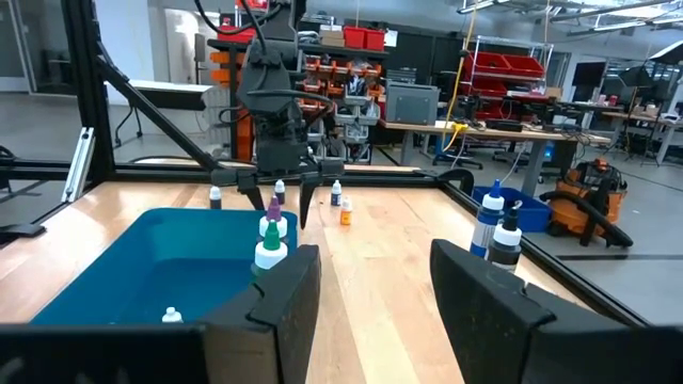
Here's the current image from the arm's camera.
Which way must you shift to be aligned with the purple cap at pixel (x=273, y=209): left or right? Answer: left
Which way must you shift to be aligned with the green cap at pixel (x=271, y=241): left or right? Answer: left
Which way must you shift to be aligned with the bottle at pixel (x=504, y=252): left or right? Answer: right
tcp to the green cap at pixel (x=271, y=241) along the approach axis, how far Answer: 6.5 in
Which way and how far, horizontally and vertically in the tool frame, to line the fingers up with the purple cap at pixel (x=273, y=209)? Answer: left: 3.1 in; down: 3.1 in
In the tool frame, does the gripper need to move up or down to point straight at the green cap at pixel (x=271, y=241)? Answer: down
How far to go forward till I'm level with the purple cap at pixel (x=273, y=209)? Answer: 8.7 in
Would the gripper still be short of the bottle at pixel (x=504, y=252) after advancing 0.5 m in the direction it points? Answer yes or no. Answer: no
